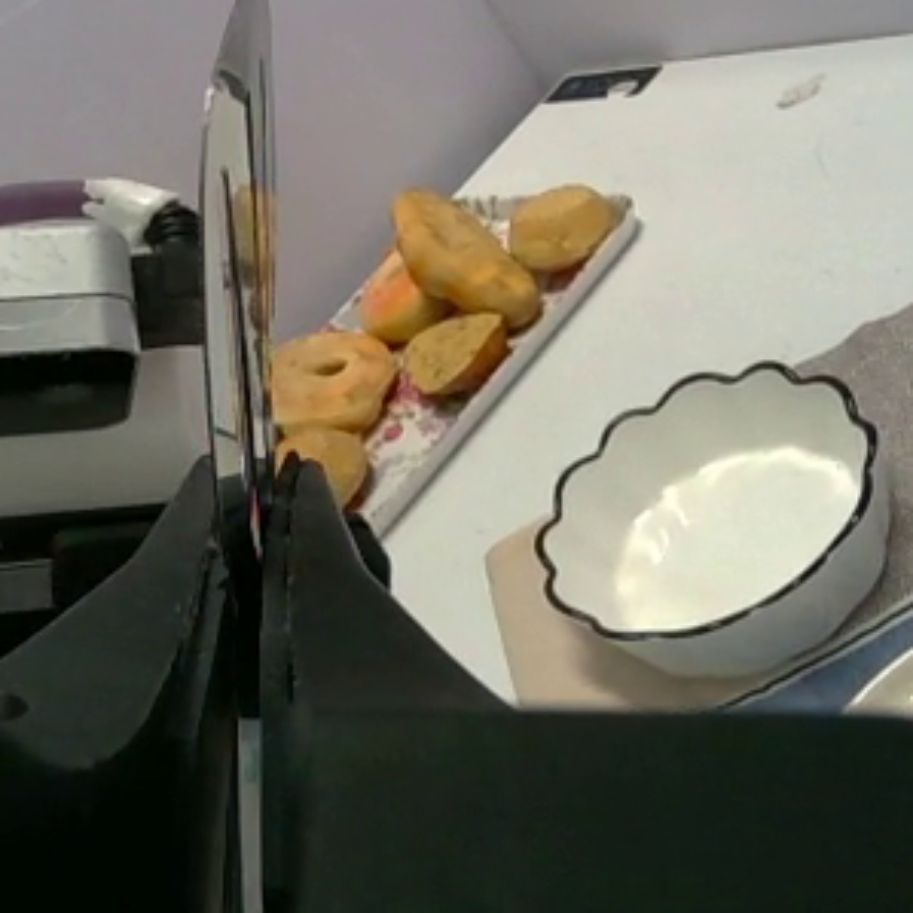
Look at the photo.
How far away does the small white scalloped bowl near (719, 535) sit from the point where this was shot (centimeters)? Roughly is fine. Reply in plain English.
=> The small white scalloped bowl near (719, 535) appears at a camera distance of 50 cm.
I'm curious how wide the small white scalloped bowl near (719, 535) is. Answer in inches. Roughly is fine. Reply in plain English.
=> Side to side, the width of the small white scalloped bowl near (719, 535) is about 5 in.
